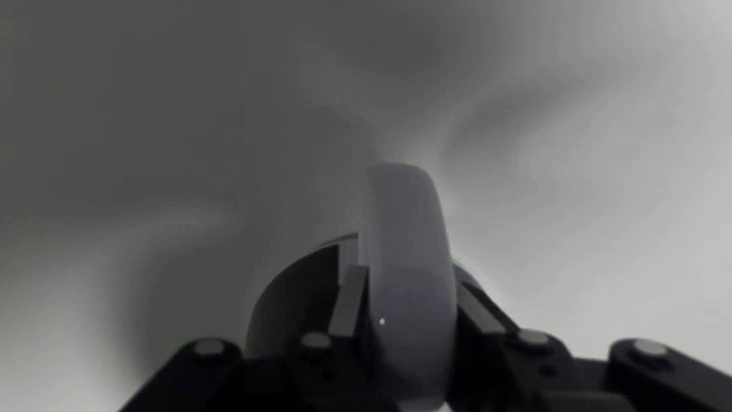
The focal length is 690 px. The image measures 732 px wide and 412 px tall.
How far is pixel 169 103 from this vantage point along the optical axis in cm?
20.6

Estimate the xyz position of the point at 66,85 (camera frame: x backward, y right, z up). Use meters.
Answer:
(-0.204, -0.093, 0.037)

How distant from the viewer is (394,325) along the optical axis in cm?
13.9

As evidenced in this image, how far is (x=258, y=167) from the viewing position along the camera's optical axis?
0.22 metres

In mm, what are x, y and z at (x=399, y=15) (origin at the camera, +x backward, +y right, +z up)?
(-196, 8, 52)

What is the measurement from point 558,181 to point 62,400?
0.672ft

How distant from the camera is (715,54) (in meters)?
0.20

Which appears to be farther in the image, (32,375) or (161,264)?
(32,375)

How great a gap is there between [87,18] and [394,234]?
0.12 meters

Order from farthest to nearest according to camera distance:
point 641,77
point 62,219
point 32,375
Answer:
point 32,375, point 62,219, point 641,77

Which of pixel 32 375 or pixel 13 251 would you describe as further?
pixel 32 375

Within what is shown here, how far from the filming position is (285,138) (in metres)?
0.21

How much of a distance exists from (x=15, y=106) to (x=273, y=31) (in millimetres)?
87

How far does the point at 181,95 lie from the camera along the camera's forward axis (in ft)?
0.67

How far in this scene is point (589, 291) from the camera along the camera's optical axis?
9.33 inches

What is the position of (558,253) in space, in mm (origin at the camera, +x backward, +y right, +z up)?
(-231, 60, -15)

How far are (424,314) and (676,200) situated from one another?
0.12m

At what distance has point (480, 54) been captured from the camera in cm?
20.1

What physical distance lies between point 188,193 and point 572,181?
0.12 meters

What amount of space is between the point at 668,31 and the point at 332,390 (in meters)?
0.15

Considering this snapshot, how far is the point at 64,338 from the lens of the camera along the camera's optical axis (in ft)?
0.82

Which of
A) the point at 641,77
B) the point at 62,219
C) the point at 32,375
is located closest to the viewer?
the point at 641,77

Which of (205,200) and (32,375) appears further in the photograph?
(32,375)
